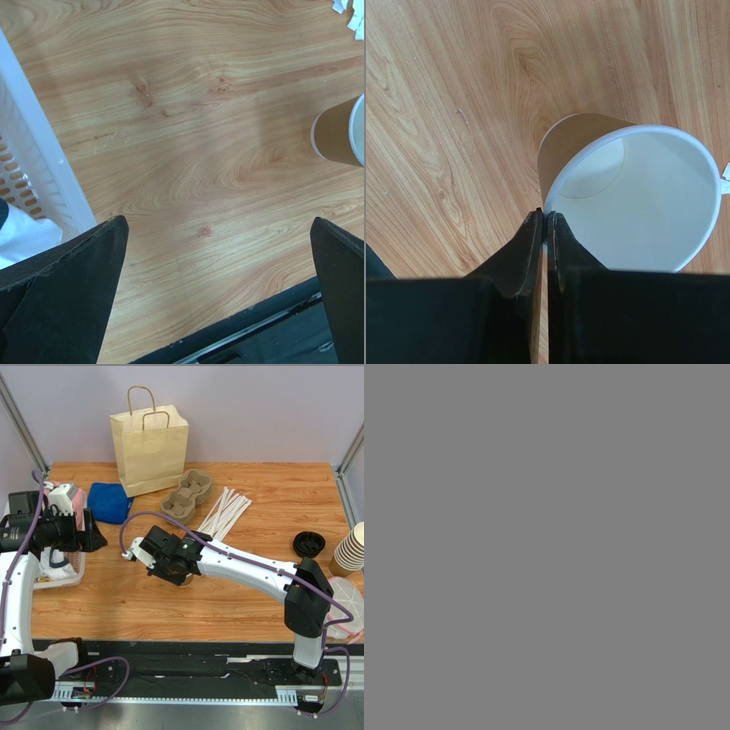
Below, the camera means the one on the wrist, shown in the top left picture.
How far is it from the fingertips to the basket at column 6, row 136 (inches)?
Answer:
10.1
